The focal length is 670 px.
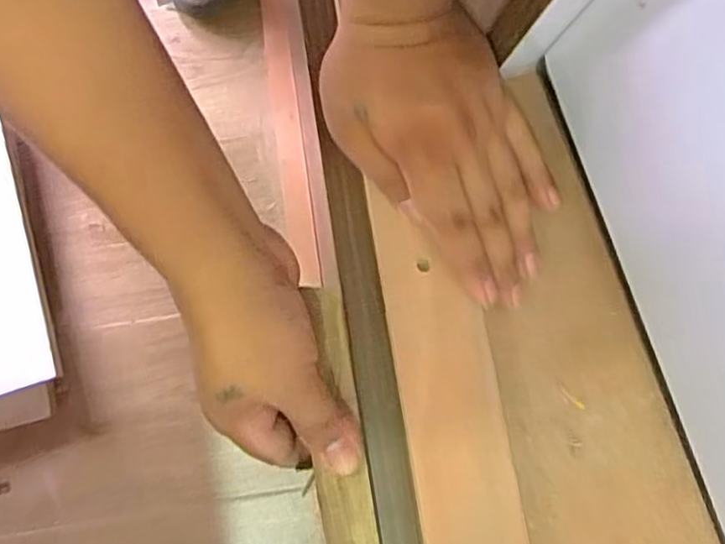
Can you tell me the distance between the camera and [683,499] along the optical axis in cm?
36.3

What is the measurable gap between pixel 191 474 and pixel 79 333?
0.202 m

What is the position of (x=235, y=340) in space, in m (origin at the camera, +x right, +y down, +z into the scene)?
(-0.058, 0.031, 0.310)

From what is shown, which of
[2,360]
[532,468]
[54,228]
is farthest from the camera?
[54,228]

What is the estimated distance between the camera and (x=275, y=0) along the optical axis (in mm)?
797

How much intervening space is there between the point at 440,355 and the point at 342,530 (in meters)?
0.098

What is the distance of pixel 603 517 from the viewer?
0.364 metres

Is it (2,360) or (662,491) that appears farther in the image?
(2,360)

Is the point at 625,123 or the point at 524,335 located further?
the point at 524,335

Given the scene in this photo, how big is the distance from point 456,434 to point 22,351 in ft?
1.693

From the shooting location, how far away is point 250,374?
31.4 cm

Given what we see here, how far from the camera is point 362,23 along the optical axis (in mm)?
317

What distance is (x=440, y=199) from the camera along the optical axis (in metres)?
0.327

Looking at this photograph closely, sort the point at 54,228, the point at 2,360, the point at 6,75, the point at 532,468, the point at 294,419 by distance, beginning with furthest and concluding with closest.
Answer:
1. the point at 54,228
2. the point at 2,360
3. the point at 532,468
4. the point at 294,419
5. the point at 6,75

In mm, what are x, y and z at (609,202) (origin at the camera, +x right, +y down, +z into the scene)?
(128, -37, 354)

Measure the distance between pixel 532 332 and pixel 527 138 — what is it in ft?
0.340

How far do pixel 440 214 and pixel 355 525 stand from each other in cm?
16.0

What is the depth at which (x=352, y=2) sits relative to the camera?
1.038 ft

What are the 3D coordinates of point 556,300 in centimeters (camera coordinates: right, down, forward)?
(10.4, 1.4, 37.0)

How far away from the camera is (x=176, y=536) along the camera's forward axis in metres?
0.745

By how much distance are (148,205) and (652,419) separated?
27.7 centimetres

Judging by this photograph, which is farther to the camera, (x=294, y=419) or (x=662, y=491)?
(x=662, y=491)

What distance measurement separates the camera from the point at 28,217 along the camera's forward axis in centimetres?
74.7
